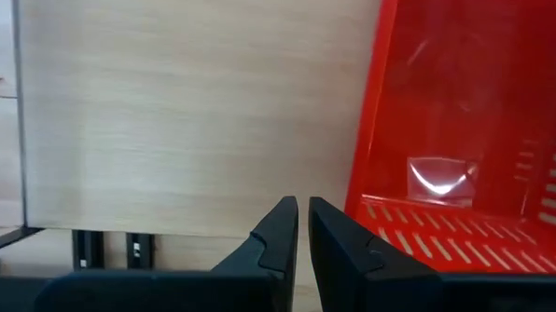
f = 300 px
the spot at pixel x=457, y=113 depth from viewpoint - 16.5 cm.
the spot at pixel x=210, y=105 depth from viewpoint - 15.0 cm.
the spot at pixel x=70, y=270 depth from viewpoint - 31.4 cm.
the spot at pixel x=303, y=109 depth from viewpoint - 15.0 cm.
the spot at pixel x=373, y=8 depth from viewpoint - 14.4 cm.
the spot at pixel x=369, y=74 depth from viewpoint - 14.7 cm.
